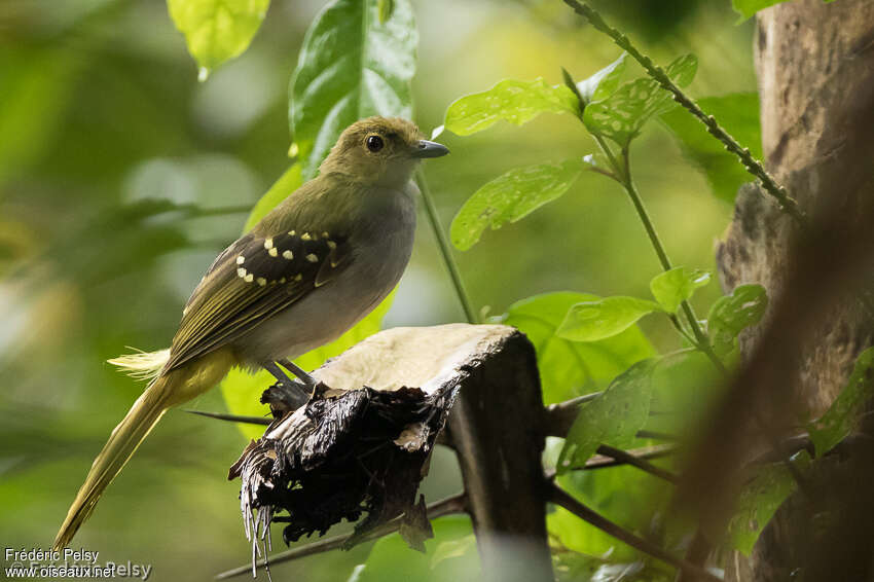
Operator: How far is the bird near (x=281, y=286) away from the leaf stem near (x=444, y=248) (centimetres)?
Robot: 6.7 cm.
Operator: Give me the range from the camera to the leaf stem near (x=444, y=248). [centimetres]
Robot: 48.5 cm.
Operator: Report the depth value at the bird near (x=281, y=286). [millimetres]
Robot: 505 mm.
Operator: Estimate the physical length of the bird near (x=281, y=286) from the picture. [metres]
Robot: 0.213 m.
